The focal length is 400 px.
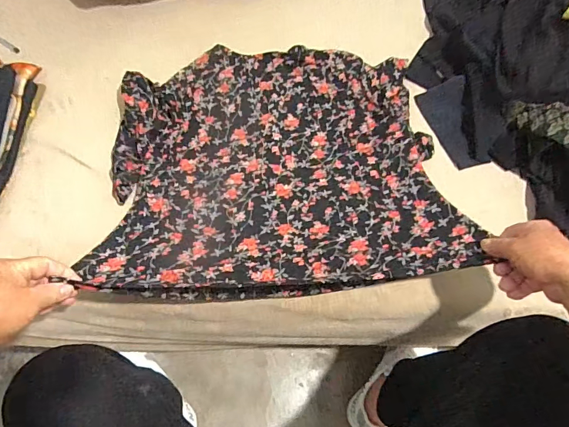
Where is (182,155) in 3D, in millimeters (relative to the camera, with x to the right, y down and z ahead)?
(-171, -96, 670)

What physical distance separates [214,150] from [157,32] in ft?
1.100

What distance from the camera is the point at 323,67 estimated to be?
0.776m

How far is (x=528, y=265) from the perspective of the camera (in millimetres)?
475

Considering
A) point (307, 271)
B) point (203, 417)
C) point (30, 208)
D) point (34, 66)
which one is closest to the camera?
point (307, 271)

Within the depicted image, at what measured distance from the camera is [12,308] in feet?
1.307

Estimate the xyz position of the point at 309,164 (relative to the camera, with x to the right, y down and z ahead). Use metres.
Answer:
(0.042, -0.083, 0.683)

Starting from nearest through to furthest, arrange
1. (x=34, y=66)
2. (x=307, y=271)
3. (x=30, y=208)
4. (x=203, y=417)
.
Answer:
(x=307, y=271), (x=30, y=208), (x=34, y=66), (x=203, y=417)

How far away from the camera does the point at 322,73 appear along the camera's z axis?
2.529 feet

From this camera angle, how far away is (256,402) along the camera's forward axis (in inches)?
33.25

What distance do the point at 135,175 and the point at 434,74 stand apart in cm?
59.2

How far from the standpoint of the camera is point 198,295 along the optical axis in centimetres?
54.1

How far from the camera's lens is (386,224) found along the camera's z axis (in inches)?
23.69

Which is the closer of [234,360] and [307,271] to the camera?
[307,271]

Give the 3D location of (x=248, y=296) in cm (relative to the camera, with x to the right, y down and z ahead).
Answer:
(-5.2, 11.7, 56.3)

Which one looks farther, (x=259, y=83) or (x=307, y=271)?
(x=259, y=83)

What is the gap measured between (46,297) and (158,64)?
52.3 cm

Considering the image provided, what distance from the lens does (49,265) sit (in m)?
0.459

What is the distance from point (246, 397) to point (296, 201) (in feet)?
1.544

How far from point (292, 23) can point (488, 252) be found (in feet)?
2.045

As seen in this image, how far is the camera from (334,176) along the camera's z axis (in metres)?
0.670

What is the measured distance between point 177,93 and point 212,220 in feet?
0.904

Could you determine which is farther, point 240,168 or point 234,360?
point 234,360
